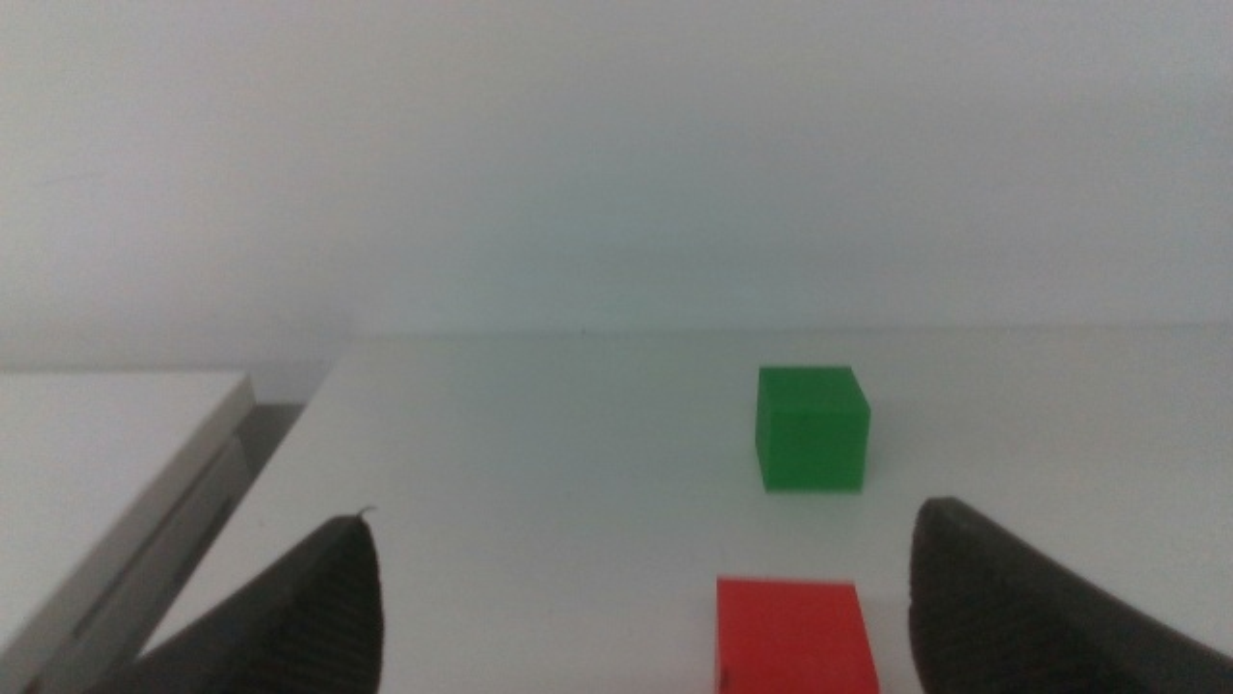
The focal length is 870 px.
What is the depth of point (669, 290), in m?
0.64
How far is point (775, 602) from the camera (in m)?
0.31
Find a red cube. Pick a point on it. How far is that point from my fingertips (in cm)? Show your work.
Where the fingertips would meet: pixel (653, 561), depth: about 11.9 cm
Red cube: pixel (794, 642), depth: about 29.2 cm
Forward = object depth - fingertip depth = 29.2 - 11.9 = 17.3 cm
Right of the fingertips: about 5.3 cm
Down from the fingertips: about 6.9 cm
Straight-line distance = sqrt(forward^2 + right^2 + down^2) = sqrt(17.3^2 + 5.3^2 + 6.9^2) = 19.4 cm
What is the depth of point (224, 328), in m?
0.66
